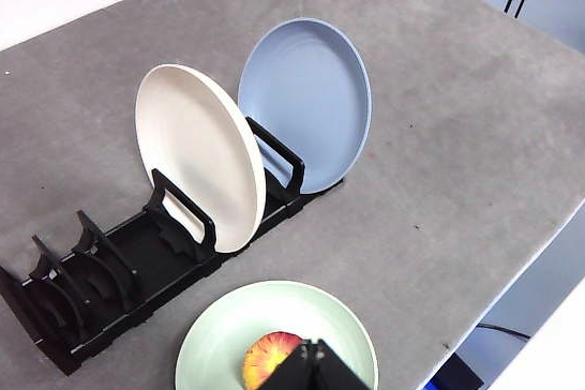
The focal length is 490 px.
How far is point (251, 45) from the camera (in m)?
0.785
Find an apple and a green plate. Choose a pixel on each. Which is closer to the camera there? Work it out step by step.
Apple: at (265, 356), depth ~ 44.5 cm
Green plate: at (257, 310), depth ~ 52.9 cm
Depths: 44.5 < 52.9
Closer: apple
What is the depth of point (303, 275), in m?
0.567
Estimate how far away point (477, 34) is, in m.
0.841
